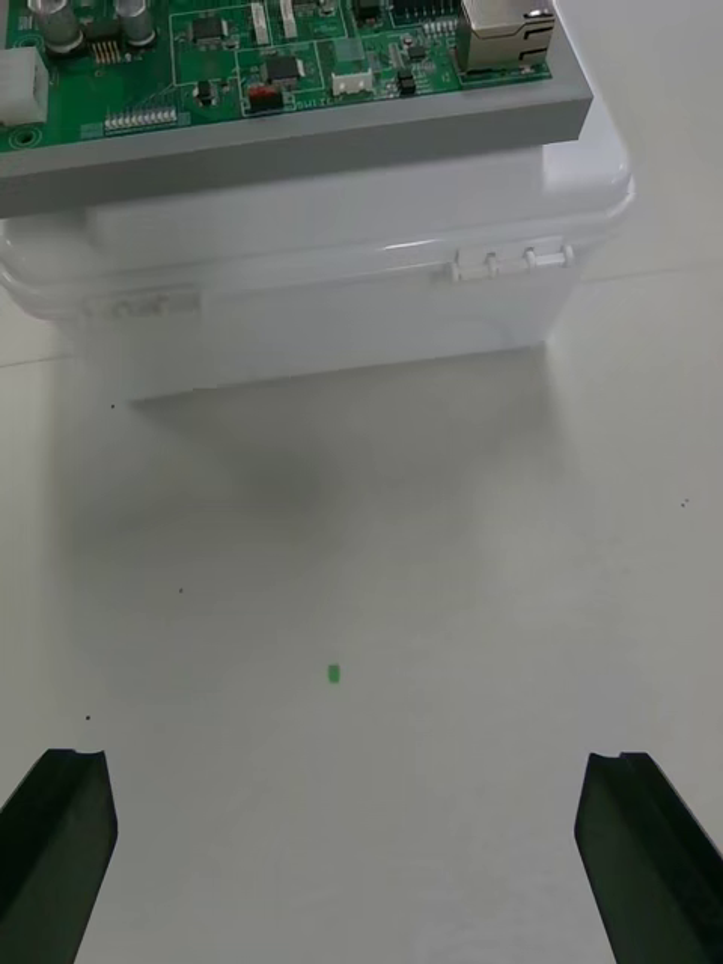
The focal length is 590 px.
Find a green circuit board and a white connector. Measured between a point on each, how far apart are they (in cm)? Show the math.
Green circuit board: pixel (222, 68), depth ≈ 18.7 cm
White connector: pixel (23, 82), depth ≈ 17.4 cm
Difference in the image plane ≈ 5.8 cm
Depth difference = 18.7 − 17.4 = 1.3 cm
Distance = √(difference in the image plane² + depth difference²) = √(5.8² + 1.3²) = 5.9 cm
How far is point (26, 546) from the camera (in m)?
0.295
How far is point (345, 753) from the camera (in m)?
0.261
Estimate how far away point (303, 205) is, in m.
0.207
